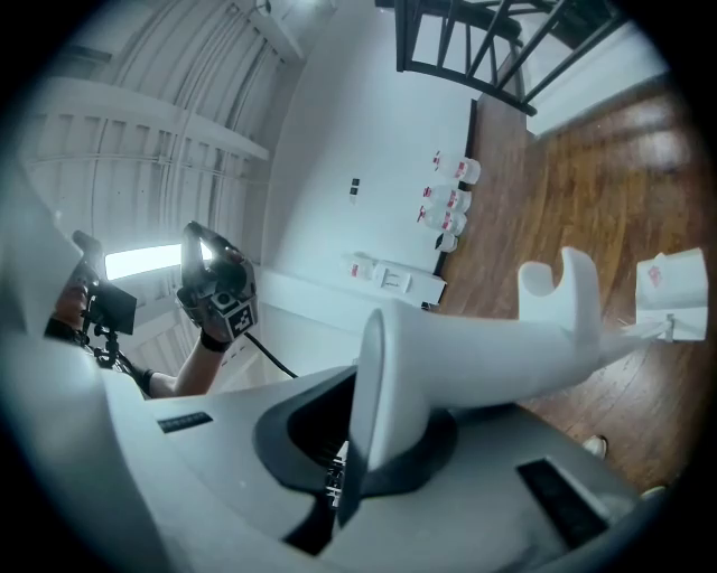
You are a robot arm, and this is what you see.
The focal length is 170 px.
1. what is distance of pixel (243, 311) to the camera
Estimated at 22.1 cm.
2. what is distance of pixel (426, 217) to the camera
Estimated at 173.0 cm.
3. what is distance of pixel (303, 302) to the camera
Estimated at 236.0 cm.
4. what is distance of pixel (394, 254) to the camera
Estimated at 209.1 cm.
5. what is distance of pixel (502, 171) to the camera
Estimated at 96.4 cm.
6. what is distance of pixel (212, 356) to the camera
Estimated at 22.7 cm.
